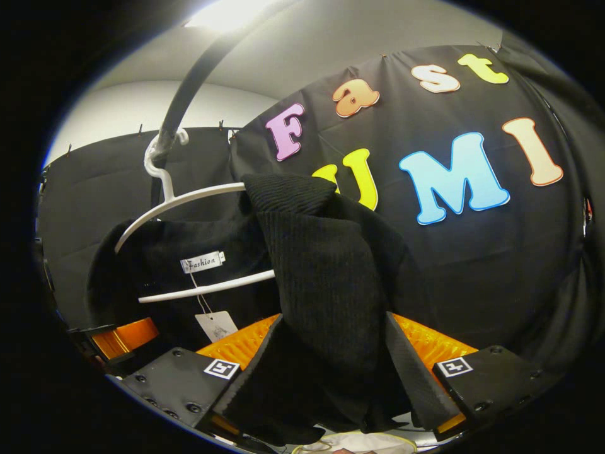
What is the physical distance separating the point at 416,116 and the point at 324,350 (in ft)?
2.671

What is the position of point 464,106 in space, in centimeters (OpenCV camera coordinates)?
(54.7, -50.7, 41.1)

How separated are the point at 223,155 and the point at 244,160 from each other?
0.163m

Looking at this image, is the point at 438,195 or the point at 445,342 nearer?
the point at 445,342

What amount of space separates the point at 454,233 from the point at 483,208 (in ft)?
0.466

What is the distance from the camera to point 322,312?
12.0cm

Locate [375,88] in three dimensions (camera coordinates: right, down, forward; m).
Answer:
(0.276, -0.682, 0.627)

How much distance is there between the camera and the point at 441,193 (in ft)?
1.764

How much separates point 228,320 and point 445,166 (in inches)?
28.46

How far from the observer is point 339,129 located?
2.536 feet

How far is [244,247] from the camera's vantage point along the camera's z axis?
177 mm

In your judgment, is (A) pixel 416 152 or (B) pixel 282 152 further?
(B) pixel 282 152

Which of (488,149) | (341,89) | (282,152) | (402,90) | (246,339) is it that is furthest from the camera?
(282,152)

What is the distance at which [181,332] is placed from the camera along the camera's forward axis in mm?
178

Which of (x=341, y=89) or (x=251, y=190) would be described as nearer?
(x=251, y=190)

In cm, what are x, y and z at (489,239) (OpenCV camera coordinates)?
(58.2, 4.1, 43.0)

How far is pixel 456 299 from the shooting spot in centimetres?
49.9

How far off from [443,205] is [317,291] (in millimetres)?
624

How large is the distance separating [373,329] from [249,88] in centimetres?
288.6

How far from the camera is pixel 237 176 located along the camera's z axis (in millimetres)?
1106

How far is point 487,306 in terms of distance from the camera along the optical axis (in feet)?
1.360

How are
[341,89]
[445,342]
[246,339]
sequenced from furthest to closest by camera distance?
[341,89]
[246,339]
[445,342]

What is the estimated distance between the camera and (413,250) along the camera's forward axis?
24.41 inches
